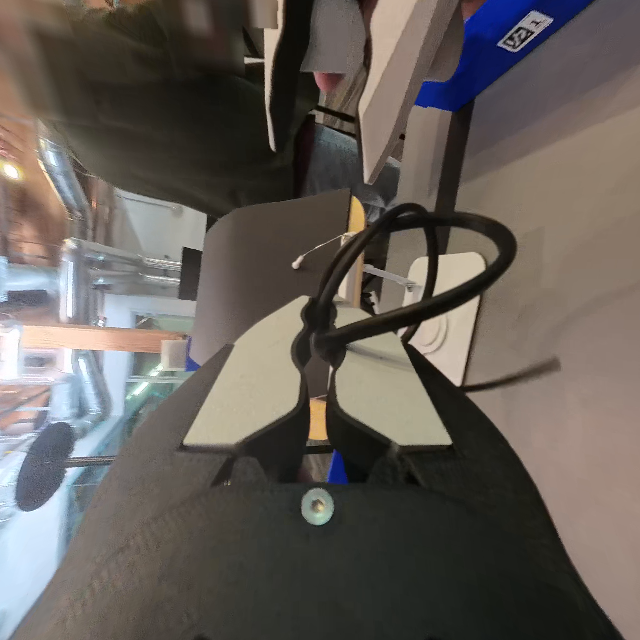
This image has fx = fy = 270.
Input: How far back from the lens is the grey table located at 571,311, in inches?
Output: 9.9 inches.
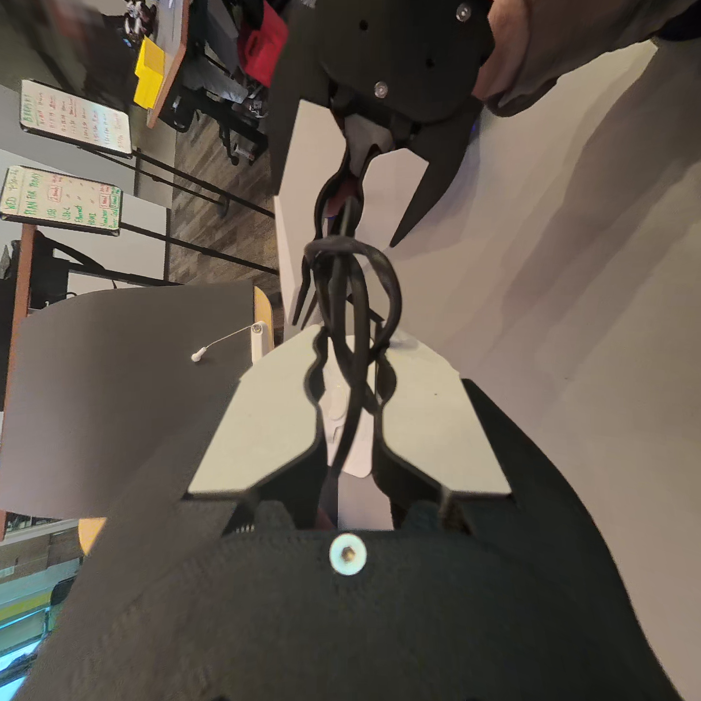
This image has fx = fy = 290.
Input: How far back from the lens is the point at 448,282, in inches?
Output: 15.1 inches.
